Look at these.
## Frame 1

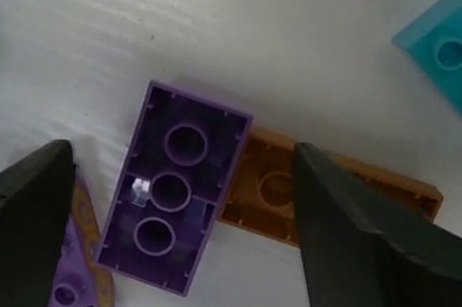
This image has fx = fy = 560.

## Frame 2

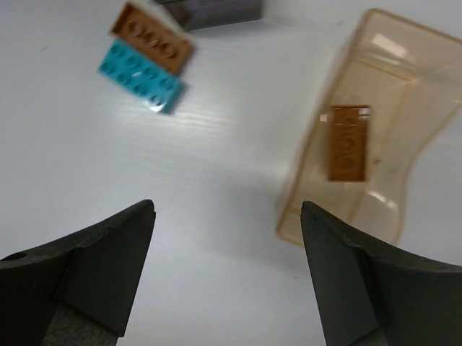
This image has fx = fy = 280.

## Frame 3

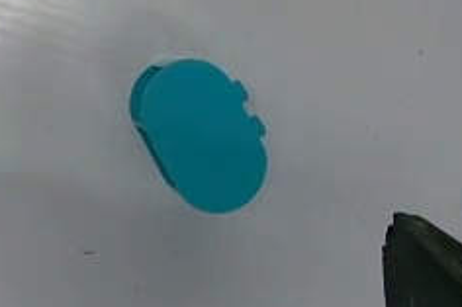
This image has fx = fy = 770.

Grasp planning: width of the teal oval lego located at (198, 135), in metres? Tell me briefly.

About 0.041 m, judging by the image.

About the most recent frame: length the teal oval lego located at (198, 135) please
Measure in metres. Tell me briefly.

Approximately 0.063 m.

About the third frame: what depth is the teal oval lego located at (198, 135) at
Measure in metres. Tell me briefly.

0.297 m or so.

